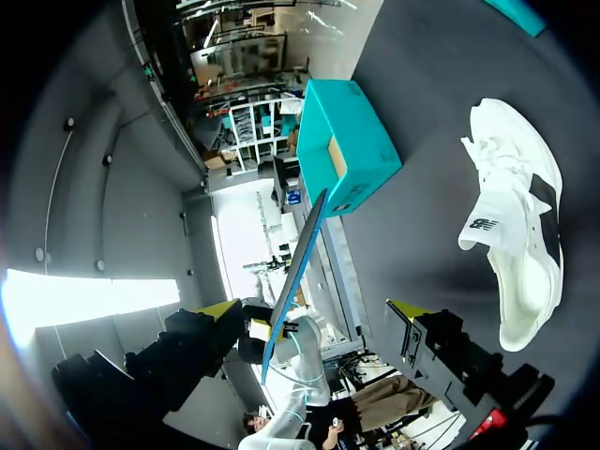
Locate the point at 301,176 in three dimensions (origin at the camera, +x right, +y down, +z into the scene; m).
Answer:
(-0.104, -0.415, 1.475)

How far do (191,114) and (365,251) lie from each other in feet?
11.66

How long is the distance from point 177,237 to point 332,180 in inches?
177.85

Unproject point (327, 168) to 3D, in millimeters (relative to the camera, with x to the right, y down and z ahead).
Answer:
(51, -250, 761)

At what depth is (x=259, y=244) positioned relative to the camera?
14.356 feet

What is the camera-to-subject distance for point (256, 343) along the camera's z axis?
0.28m

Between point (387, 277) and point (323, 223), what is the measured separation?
0.71m

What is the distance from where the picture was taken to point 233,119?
9.138 feet

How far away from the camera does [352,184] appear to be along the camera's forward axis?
0.43m

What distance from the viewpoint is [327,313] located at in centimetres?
172.4

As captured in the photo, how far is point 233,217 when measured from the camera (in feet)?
14.44

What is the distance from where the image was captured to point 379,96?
1.232 ft

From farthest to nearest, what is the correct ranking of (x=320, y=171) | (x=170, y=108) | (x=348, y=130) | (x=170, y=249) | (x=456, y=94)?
(x=170, y=249)
(x=170, y=108)
(x=320, y=171)
(x=348, y=130)
(x=456, y=94)

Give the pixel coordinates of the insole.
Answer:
(298, 267)

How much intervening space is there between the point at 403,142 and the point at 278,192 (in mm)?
3568

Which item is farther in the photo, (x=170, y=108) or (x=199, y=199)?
(x=199, y=199)

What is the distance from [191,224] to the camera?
424.9cm

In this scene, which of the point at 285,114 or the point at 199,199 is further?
the point at 199,199
